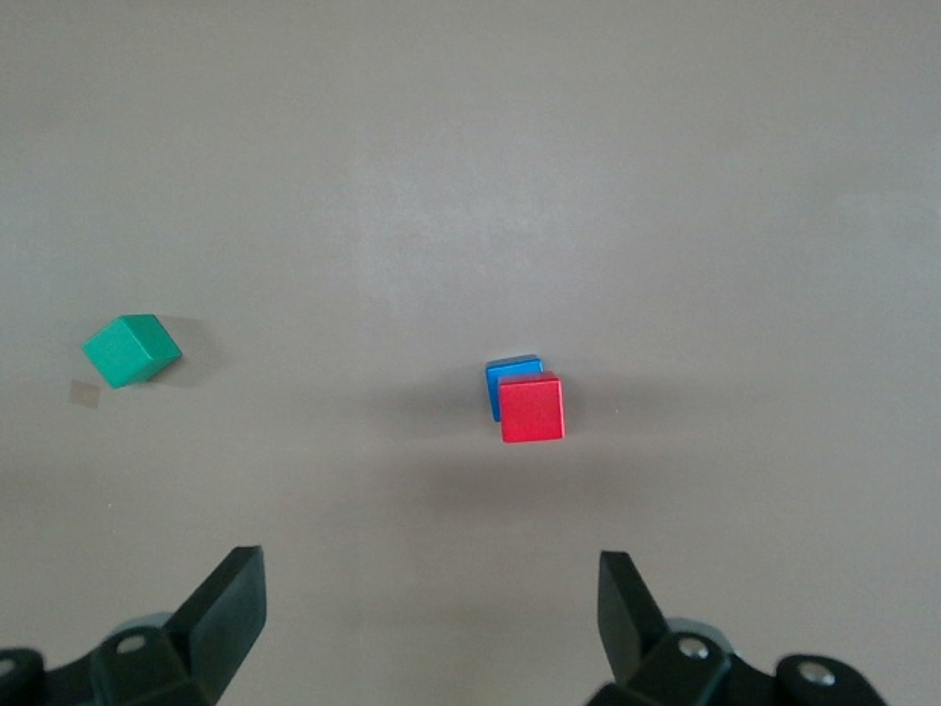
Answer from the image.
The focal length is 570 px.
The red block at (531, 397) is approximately 4.8 centimeters in width.
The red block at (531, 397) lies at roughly 44.8 centimeters from the camera.
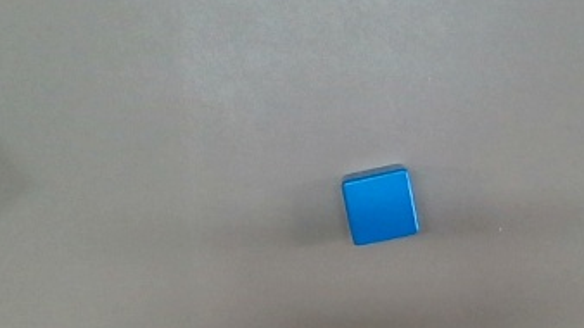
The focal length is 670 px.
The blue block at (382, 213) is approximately 4.9 centimeters in width.
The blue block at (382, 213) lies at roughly 49.4 centimeters from the camera.
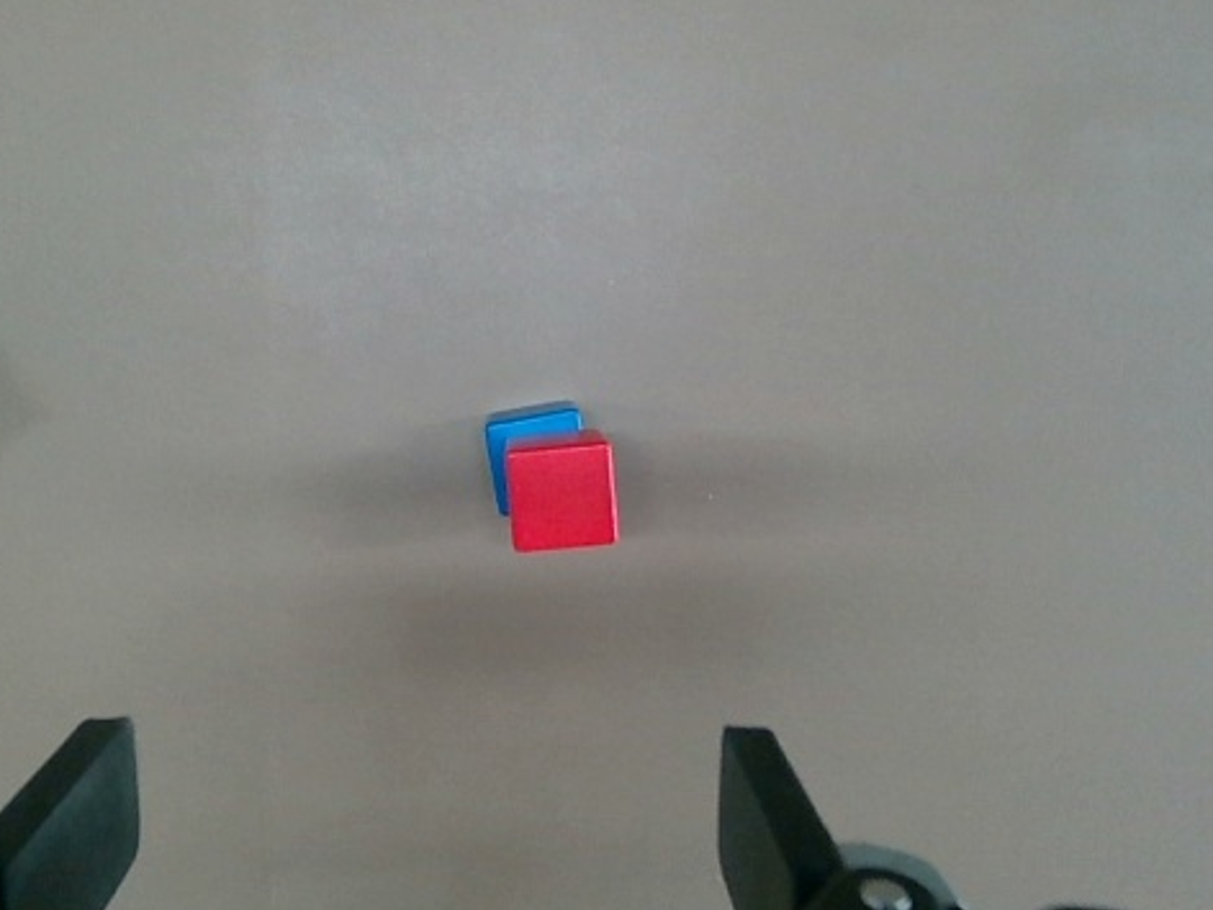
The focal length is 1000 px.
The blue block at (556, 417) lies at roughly 51.7 centimeters from the camera.
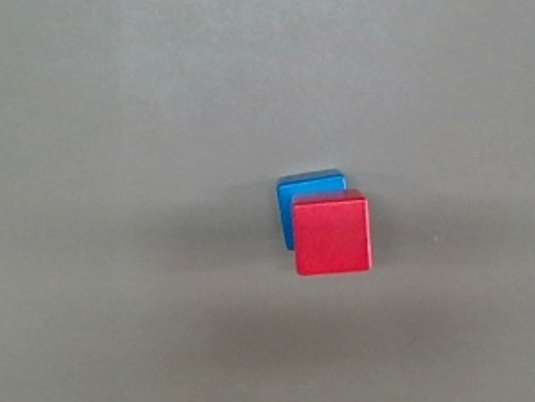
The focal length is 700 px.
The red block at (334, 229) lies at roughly 45.1 centimeters from the camera.
